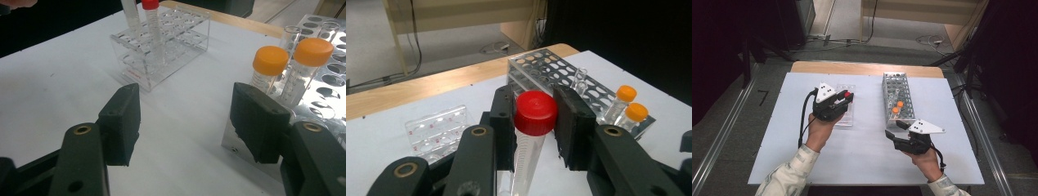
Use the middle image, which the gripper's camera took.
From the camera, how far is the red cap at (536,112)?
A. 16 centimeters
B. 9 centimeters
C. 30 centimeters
B
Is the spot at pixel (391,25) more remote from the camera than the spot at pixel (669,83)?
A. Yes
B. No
A
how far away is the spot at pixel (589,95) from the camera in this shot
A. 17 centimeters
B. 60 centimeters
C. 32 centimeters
C
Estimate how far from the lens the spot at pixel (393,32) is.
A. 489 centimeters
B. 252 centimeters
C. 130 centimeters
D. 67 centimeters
C
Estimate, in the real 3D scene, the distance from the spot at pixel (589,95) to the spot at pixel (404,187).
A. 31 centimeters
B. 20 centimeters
A
